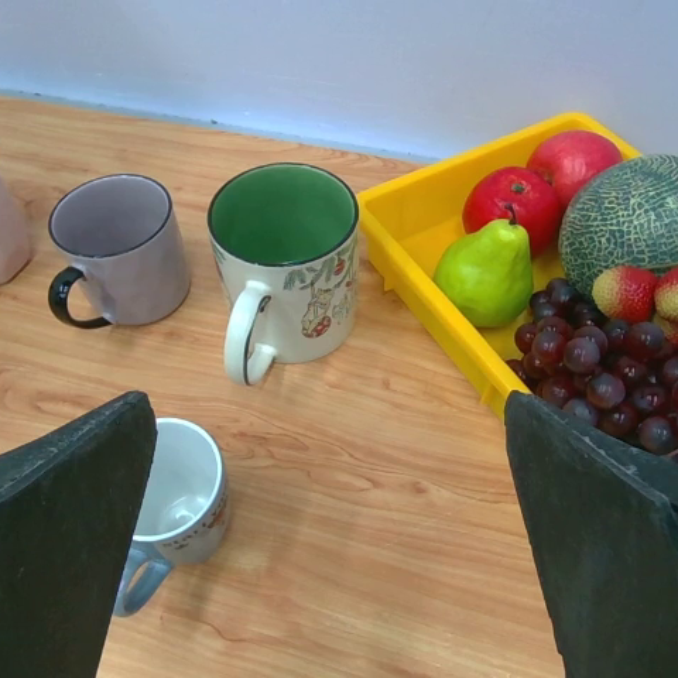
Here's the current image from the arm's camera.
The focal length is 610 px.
[request] What move, in cm along the camera axes (x right, y down, z forward), would bring the gripper's fingertips exactly to the netted melon?
[reply] (21.5, -9.4, 24.4)
[request] where's the green pear relative to the fingertips? xyz in cm, axes x right, y down, z forward
[reply] (11.2, -6.5, 28.0)
